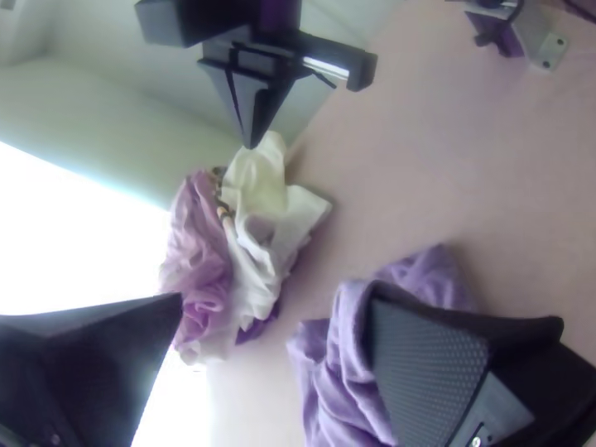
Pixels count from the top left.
Which is nearer to us in this shot, the surface at (250, 58) or the surface at (475, 360)? The surface at (475, 360).
The surface at (185, 165) is how far from the surface at (250, 58)? Approximately 114.9cm.
For the surface at (159, 330) and the surface at (185, 165), whose distance to the camera is larger? The surface at (185, 165).
Report the depth value at the surface at (458, 108). Approximately 23.6cm.
What depth does the camera see the surface at (477, 148) at? Approximately 20.9cm.
How far away does the surface at (30, 241) sit from the point where this was shot? Approximately 49.7cm.
Taking depth into account, what's the distance between the surface at (477, 148) and the surface at (475, 360)? Approximately 22.3cm.
Based on this photo, what's the distance between the surface at (159, 330) and the surface at (458, 108)? Approximately 29.8cm.
